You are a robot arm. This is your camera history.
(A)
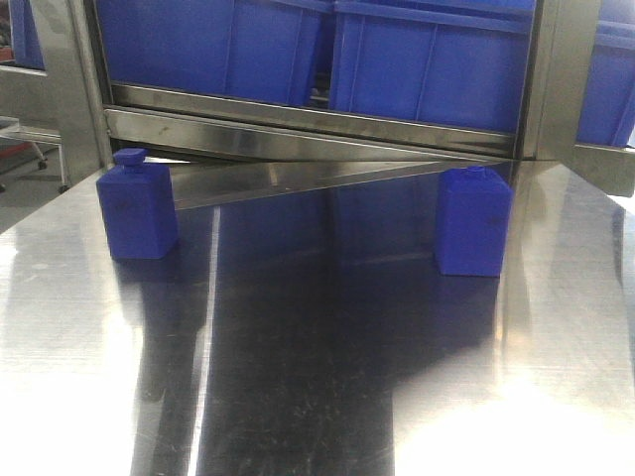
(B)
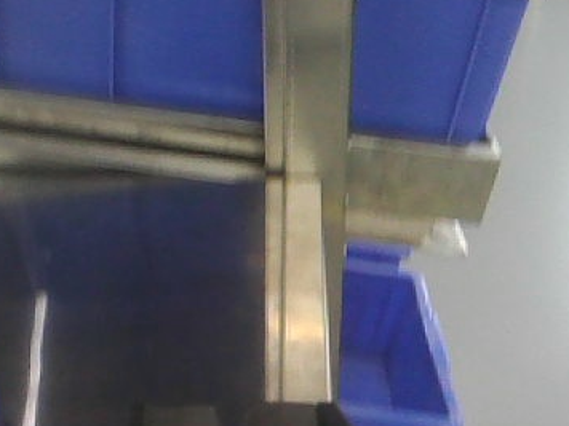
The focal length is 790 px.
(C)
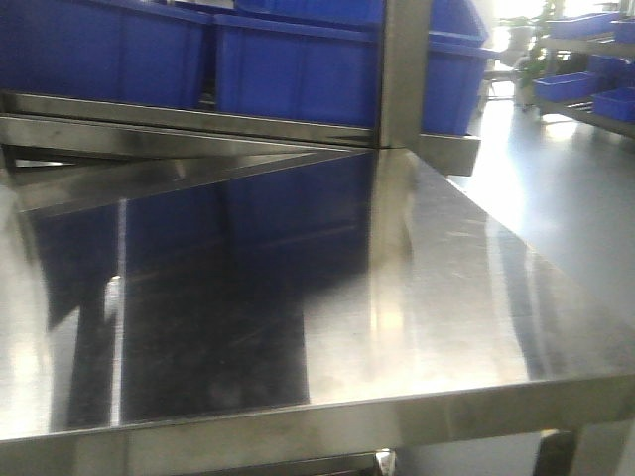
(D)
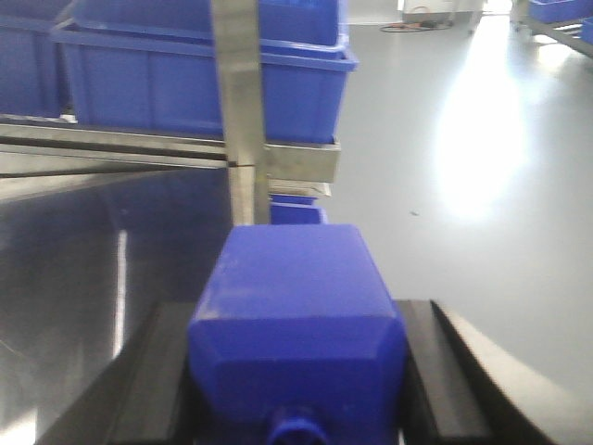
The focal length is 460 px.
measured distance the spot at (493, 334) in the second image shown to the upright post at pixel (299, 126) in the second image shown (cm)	125.9
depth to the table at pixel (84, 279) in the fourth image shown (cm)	51.6
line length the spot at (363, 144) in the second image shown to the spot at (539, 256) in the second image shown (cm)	150.3
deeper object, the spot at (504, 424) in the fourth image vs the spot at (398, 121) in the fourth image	spot at (398, 121) in the fourth image
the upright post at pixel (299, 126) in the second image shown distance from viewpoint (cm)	60.0
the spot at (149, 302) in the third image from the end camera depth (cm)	46.7
